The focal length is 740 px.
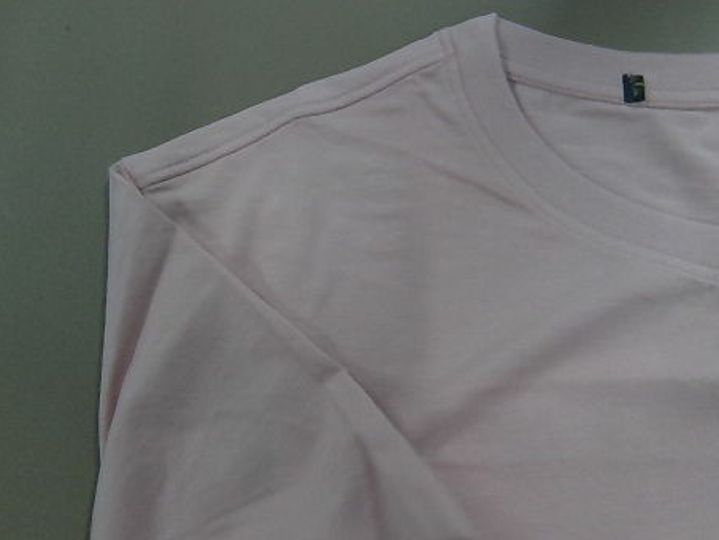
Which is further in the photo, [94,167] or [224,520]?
[94,167]

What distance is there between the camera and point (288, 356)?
246mm

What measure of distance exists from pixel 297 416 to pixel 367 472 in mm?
28

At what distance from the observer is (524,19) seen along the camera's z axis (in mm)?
287

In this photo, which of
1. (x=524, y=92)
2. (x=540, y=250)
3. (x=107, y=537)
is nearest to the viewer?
(x=107, y=537)

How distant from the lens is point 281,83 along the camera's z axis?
0.283 m

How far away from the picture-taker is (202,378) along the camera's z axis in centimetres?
24.5

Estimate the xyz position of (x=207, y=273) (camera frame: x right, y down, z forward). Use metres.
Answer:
(-0.053, 0.001, 0.256)

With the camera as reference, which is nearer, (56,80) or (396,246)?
(396,246)

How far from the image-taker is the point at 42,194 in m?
0.271

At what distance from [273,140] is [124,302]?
0.079m

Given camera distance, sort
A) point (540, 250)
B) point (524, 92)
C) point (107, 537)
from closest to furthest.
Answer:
point (107, 537)
point (540, 250)
point (524, 92)

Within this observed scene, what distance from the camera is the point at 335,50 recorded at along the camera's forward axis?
0.286 meters

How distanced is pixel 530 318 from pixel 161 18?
0.187 metres

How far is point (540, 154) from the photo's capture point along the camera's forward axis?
10.53 inches

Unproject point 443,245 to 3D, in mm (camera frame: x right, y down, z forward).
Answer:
(29, -9, 258)

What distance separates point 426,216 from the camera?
0.261 meters

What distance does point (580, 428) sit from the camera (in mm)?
237

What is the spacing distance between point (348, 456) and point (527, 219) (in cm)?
10.2

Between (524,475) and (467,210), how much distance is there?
0.091 metres

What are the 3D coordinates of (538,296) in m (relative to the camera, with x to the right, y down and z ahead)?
(0.061, 0.009, 0.251)

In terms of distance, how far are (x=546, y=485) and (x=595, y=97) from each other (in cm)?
14.1
